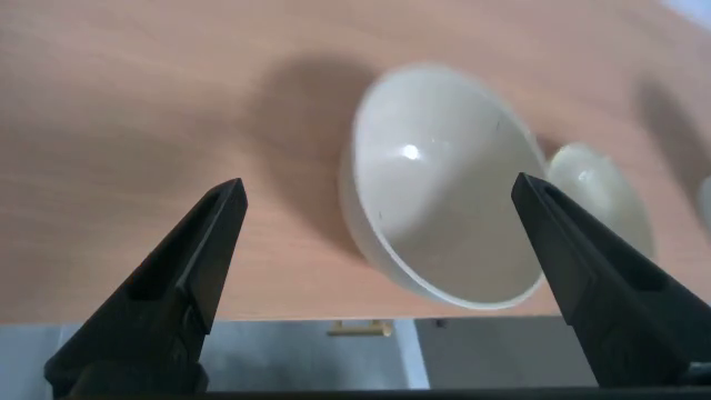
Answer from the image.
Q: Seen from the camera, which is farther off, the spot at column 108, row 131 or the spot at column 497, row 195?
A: The spot at column 497, row 195.
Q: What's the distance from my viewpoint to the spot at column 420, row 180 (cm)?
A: 25.2 centimeters.
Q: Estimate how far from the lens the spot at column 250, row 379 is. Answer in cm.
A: 83.0 centimeters.
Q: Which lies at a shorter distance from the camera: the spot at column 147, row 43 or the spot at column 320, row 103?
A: The spot at column 147, row 43.
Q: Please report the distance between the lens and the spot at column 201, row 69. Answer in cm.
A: 22.0 centimeters.
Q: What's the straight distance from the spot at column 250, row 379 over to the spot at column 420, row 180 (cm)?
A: 77.1 centimeters.
